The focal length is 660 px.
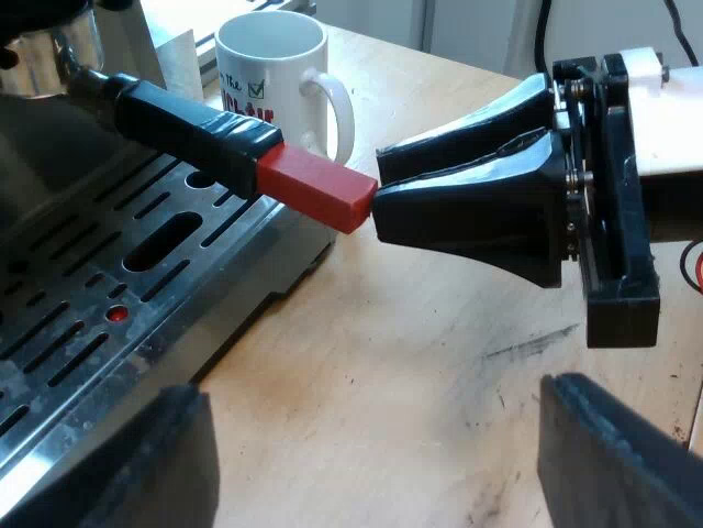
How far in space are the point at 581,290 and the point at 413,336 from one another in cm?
12.1

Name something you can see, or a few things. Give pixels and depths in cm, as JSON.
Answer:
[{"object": "slotted drip tray", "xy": [121, 285], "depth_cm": 35.0}, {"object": "metal holder", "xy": [49, 50], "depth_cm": 27.6}, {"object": "red block", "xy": [319, 188], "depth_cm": 25.9}, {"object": "white mug", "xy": [275, 78], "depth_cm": 46.4}]

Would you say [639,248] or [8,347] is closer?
[639,248]

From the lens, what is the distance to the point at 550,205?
22.1 centimetres

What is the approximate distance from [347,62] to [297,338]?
1.171 ft

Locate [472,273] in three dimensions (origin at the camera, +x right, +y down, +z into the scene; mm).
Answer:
(76, -5, 449)

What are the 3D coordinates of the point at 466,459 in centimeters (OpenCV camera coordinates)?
(5.5, 9.3, 34.9)

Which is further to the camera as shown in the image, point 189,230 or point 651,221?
point 189,230

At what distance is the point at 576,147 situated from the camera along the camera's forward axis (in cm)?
22.7

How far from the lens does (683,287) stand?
0.447m

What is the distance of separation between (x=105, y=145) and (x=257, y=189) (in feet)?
0.624

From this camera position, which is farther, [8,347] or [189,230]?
[189,230]

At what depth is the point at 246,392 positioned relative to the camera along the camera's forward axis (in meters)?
0.372

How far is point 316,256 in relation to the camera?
43.7 cm

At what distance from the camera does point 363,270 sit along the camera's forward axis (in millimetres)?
447

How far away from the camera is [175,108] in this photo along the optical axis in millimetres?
282

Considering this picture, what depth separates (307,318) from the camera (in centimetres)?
41.4

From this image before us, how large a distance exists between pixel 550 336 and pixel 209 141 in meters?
0.244
